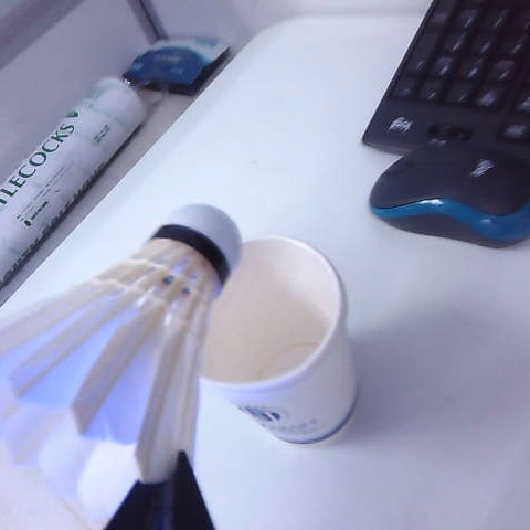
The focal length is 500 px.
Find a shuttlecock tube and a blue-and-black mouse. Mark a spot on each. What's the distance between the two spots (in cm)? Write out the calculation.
Shuttlecock tube: pixel (9, 228), depth ≈ 49.7 cm
Blue-and-black mouse: pixel (463, 199), depth ≈ 26.7 cm
Difference across the image ≈ 33.7 cm
Depth difference = 49.7 − 26.7 = 23.0 cm
Total distance = √(difference across the image² + depth difference²) = √(33.7² + 23.0²) = 40.8 cm
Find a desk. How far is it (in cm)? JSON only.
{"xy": [436, 364], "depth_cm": 25.1}
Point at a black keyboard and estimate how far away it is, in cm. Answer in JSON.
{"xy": [490, 77], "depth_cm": 31.5}
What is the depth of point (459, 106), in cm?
32.1
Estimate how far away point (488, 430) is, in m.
0.224
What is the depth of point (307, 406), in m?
0.199
